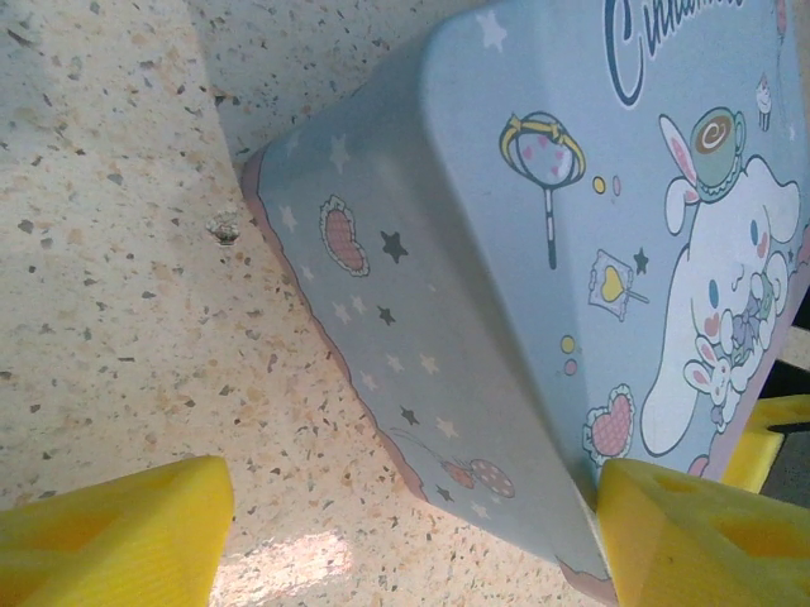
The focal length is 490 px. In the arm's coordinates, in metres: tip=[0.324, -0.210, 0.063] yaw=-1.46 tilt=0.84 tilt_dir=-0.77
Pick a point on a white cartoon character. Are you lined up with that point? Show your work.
White cartoon character: pixel (729, 277)
Where the gripper would land if it went straight down: (286, 431)
Error right in the image ≈ 0.094 m
Error up in the image ≈ 0.042 m
Image right, in the arm's axes = (cos(yaw), sin(yaw)) = (cos(-1.46), sin(-1.46)) = (0.111, -0.994)
Image up, in the arm's axes = (-sin(yaw), cos(yaw)) = (0.994, 0.111)
Move = error right * image right + error up * image up = 0.094 * (0.111, -0.994) + 0.042 * (0.994, 0.111) = (0.052, -0.089) m
Target = tip + move = (0.324, -0.210) + (0.052, -0.089) = (0.376, -0.299) m
Length of the move = sqrt(0.052^2 + (-0.089)^2) = 0.103 m
Lined up (within 0.02 m)? 0.103 >= 0.02, so no
